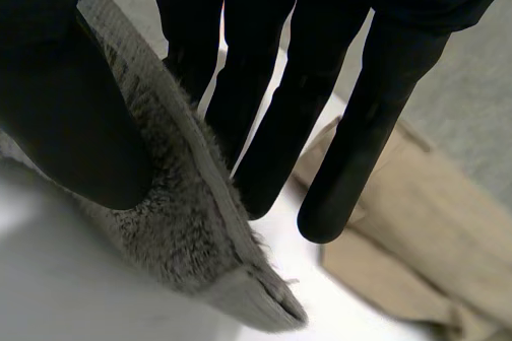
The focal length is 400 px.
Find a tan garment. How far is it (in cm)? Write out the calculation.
Position in the image: (429, 249)
Endpoints: (425, 321), (495, 203)
Size in pixels = sqrt((495 - 425)^2 + (321 - 203)^2) = 137 px
True size ≈ 8.8 cm
Distance from the camera = focal length * true size / size in pixels = 400 * 8.8 / 137 = 25.7 cm
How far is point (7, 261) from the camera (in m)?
0.143
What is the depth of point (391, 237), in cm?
24.3
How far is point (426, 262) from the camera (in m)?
0.236
